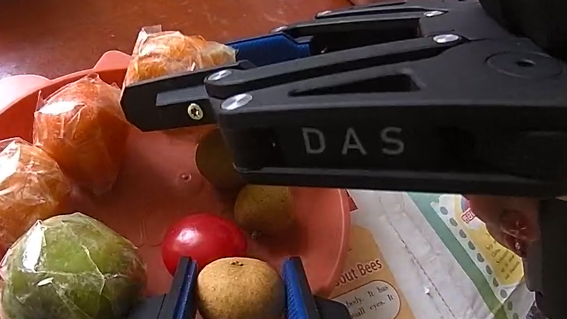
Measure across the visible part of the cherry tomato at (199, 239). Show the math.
Actual size ≈ 2.9 cm
Edge pixels: (161, 250), (241, 229)
Size in pixels = √((241 - 161)² + (250 - 229)²) = 83 px
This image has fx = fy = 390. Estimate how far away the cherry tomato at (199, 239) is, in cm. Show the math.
Depth = focal length × actual size / size in pixels = 390 × 2.9 / 83 = 13.6 cm
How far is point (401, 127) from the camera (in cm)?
6.4
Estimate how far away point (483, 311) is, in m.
0.16
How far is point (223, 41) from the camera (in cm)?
24.1
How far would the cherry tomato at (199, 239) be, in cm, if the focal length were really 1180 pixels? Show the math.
Depth = focal length × actual size / size in pixels = 1180 × 2.9 / 83 = 41.2 cm
